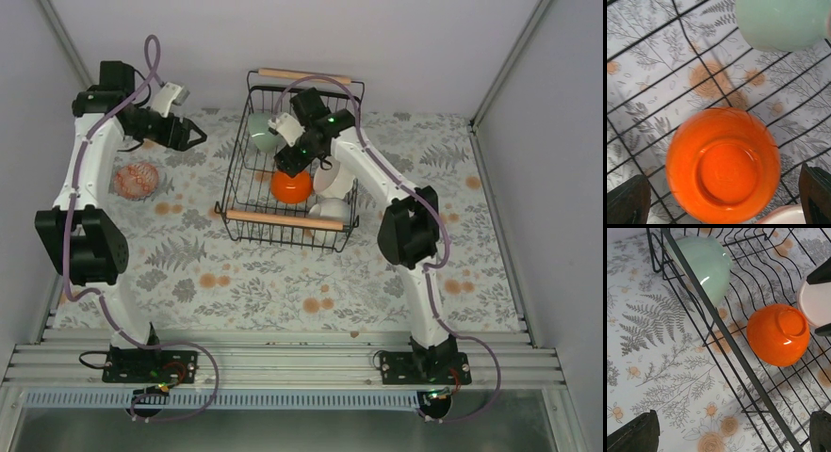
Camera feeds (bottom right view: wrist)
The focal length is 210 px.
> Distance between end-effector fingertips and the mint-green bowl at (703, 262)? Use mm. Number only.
246
